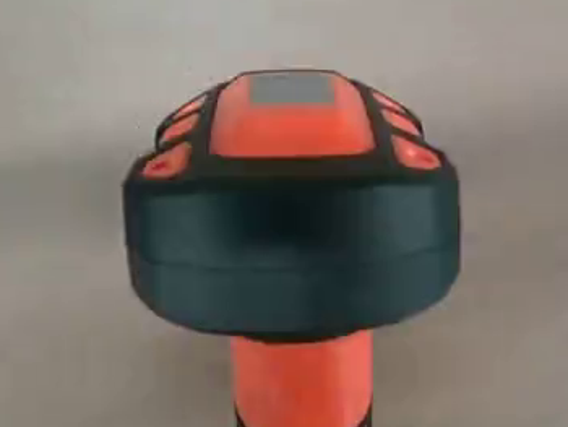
Question: Need depth of the point at 90,155 from the camera. Give it in inches. Leave out the unit.
Answer: 9.7

Question: What distance separates the point at 145,380 from the camera in inches? Leave out the unit.
Answer: 10.6

Question: does the point at 65,273 sit further than 7 in away from the lens
Reply YES or NO.
Answer: YES

Question: the depth at the point at 57,424 in inches? Leave out the unit.
Answer: 10.7

Question: What's the range from the camera to the point at 486,255 in inches? Leave out the unit.
Answer: 10.5

